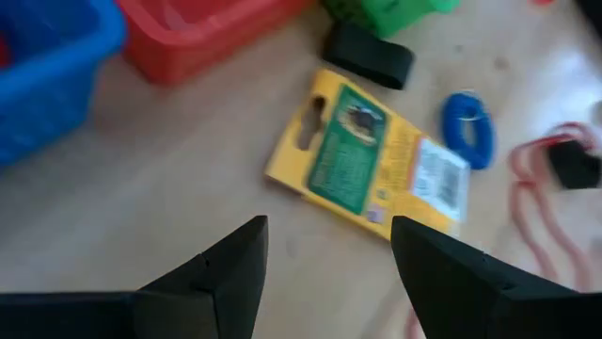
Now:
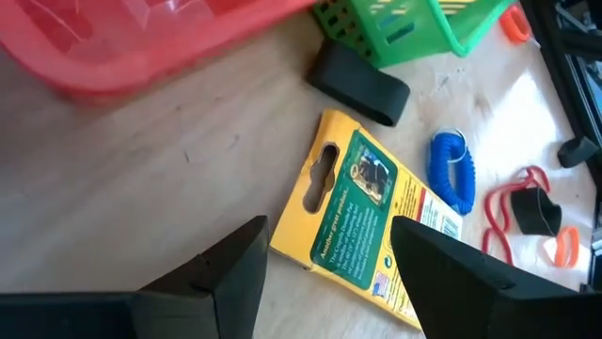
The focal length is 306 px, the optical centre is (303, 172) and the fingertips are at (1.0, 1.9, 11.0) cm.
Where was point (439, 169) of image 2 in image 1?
[453, 126]
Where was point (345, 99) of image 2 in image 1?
[355, 68]
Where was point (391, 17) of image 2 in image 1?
out of view
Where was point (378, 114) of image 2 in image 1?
[387, 79]
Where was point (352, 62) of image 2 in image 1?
[357, 36]
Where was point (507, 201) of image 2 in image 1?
[540, 156]
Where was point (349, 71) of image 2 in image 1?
[354, 43]
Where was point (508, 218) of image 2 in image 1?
[542, 172]
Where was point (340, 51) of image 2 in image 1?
[346, 28]
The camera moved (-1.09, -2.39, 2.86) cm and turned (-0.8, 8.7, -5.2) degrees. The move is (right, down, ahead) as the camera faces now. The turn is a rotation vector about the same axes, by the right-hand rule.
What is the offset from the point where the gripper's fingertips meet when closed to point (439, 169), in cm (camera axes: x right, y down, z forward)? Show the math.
Same point in image 1: (453, 126)
Lens distortion: small
Without the rotation = (453, 126) rotated by (0.8, -8.7, 5.2) degrees = (403, 135)
Shift in x = 403 - 439 = -36 px
Pixels from centre = 403 - 303 = 100 px
Depth = (focal length × move right - pixels from centre × move ahead) / shift = (306 × (-1.09) - 100 × 2.86) / (-36) = (-333.54 - 286) / (-36) = -619.54 / (-36) = 17.2 cm
Right of the camera = (x - centre x) × depth / focal length = (439 - 303) × 17.2 / 306 = 7.6 cm
Down from the camera = (y - centre y) × depth / focal length = (169 - 172) × 17.2 / 306 = -0.2 cm
Offset = (right, down, depth) - fingertips = (7.6, -0.2, 17.2) - (1.0, 1.9, 11.0) = (6.6, -2.1, 6.2) cm
If I closed now, would that point be between the fingertips? no
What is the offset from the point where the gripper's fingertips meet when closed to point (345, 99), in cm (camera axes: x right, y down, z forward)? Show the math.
Same point in image 1: (355, 68)
Lens distortion: small
Without the rotation = (355, 68) rotated by (0.8, -8.7, 5.2) degrees = (317, 68)
Shift in y = 68 - 99 = -31 px
Pixels from centre = 68 - 172 = -104 px
Depth = (focal length × move down - pixels from centre × move ahead) / shift = (306 × (-2.39) - (-104) × 2.86) / (-31) = (-731.34 - (-297.44)) / (-31) = -433.9 / (-31) = 14.0 cm
Right of the camera = (x - centre x) × depth / focal length = (345 - 303) × 14.0 / 306 = 1.9 cm
Down from the camera = (y - centre y) × depth / focal length = (99 - 172) × 14.0 / 306 = -3.3 cm
Offset = (right, down, depth) - fingertips = (1.9, -3.3, 14.0) - (1.0, 1.9, 11.0) = (0.9, -5.2, 3.0) cm
If I closed now, would that point be between the fingertips? no
